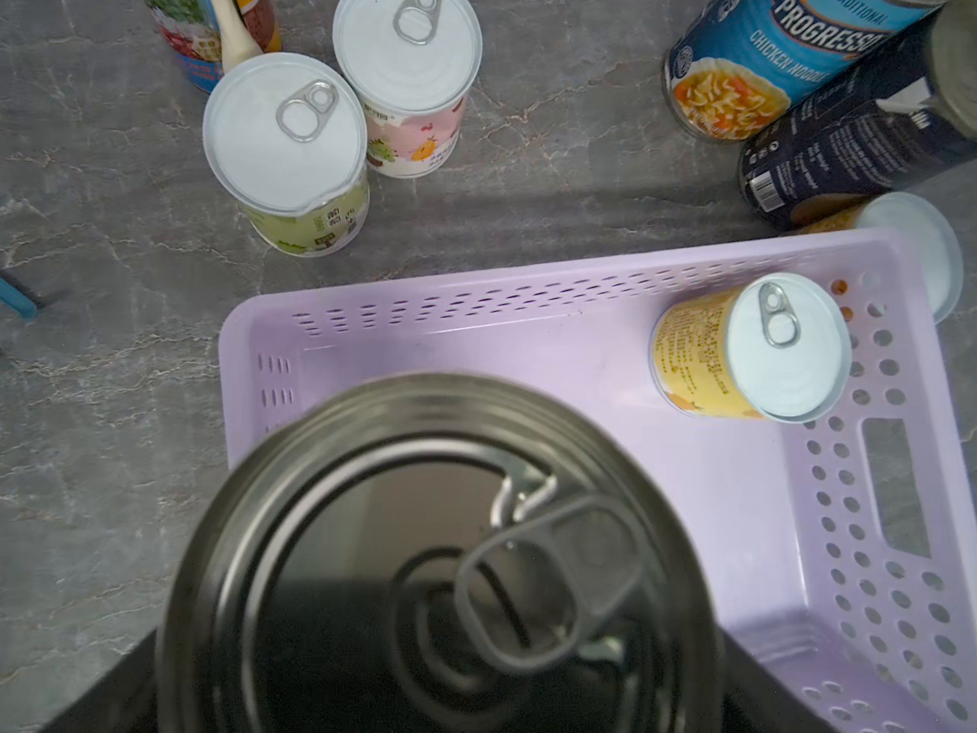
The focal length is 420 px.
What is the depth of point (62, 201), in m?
0.24
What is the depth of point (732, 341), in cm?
21.6
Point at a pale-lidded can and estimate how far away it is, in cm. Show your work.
Position in the image: (406, 29)
Endpoints: (350, 81), (473, 81)
Size in pixels = 473 - 350 = 123 px
Actual size ≈ 6.2 cm
Depth = focal length × actual size / size in pixels = 420 × 6.2 / 123 = 21.2 cm
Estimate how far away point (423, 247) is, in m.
0.27
